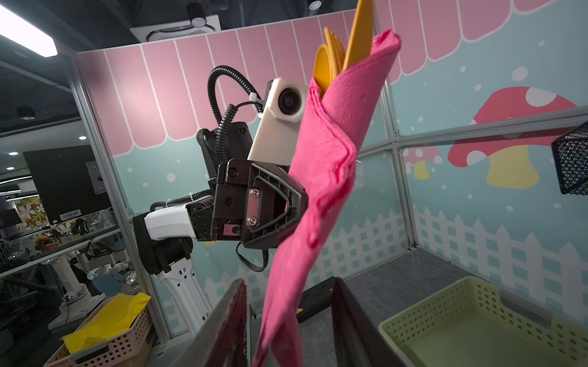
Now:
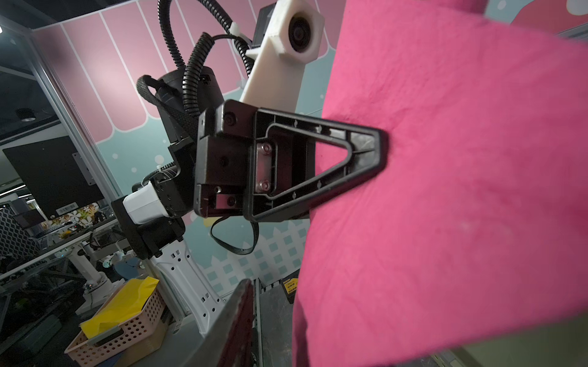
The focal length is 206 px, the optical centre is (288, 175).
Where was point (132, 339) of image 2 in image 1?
[115, 358]
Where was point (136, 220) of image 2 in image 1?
[154, 236]
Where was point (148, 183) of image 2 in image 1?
[177, 206]
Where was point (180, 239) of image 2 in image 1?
[188, 257]
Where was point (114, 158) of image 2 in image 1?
[128, 171]
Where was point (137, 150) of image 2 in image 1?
[151, 167]
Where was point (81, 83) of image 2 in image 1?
[111, 102]
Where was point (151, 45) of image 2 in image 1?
[180, 77]
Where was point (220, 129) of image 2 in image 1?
moved
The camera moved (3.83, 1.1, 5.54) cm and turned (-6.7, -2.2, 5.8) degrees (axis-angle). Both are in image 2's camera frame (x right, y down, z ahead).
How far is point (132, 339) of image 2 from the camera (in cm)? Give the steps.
In image 1: (115, 358)
Lens distortion: small, but non-square pixels can throw off triangulation
Estimated depth ~ 60.2 cm
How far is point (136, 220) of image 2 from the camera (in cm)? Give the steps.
In image 1: (154, 236)
Lens distortion: small
With the camera's turn undone = (154, 236) rotated by (6.7, 2.2, -5.8) degrees = (174, 222)
Disparity in x = 174 - 136 = 38 px
Pixels from centre = 174 - 288 = -114 px
Depth = (focal length * move right - pixels from centre * move ahead) / disparity = (206 * 3.83 - (-114) * 5.54) / 38 = (788.98 - (-631.56)) / 38 = 1420.54 / 38 = 37.4 cm
